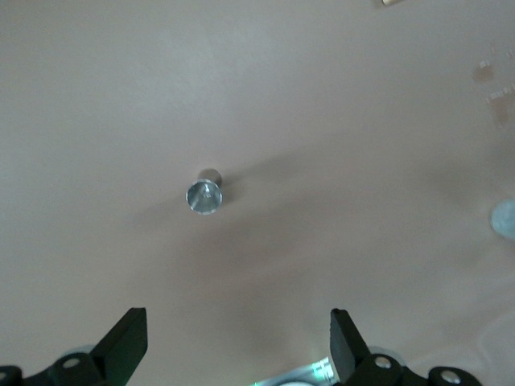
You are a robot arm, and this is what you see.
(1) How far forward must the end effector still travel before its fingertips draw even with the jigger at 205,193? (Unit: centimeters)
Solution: 27.6 cm.
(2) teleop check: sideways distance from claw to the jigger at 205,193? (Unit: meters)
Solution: 0.066 m to the left.
